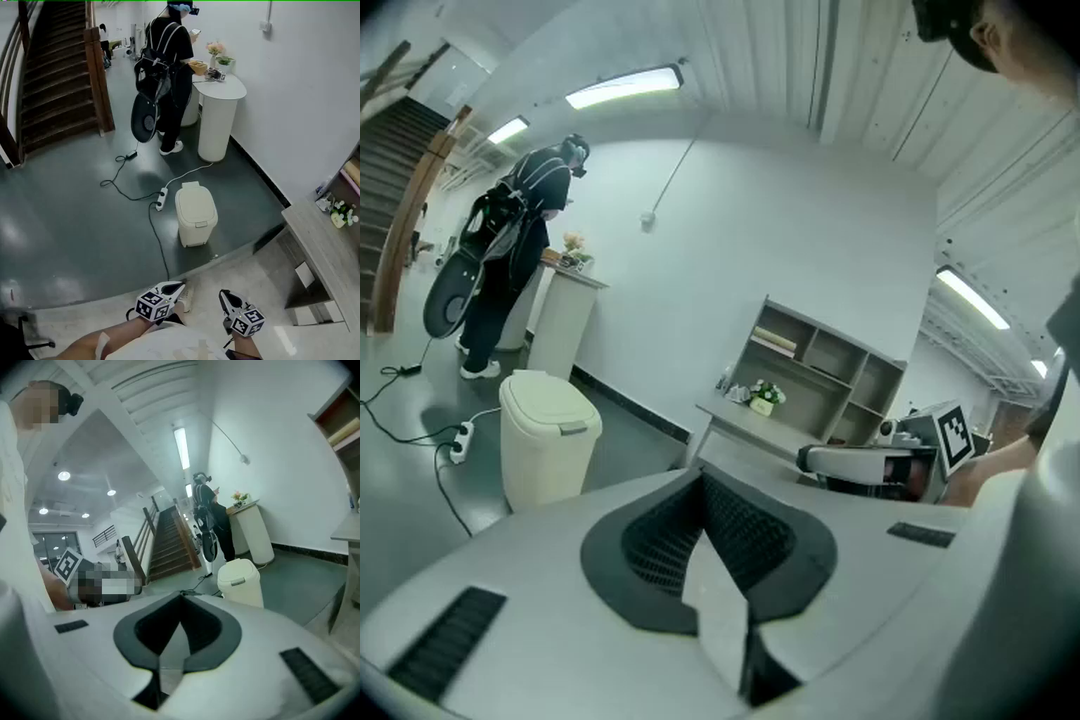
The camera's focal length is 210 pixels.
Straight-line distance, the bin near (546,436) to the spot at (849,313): 156.2cm.
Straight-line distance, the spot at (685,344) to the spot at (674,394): 34.7cm.
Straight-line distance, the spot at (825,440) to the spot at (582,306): 168.6cm.
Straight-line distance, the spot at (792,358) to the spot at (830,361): 29.4cm.
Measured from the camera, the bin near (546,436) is 36.0cm away.
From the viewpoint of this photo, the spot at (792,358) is 114.2cm away.
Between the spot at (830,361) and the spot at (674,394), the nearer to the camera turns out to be the spot at (830,361).
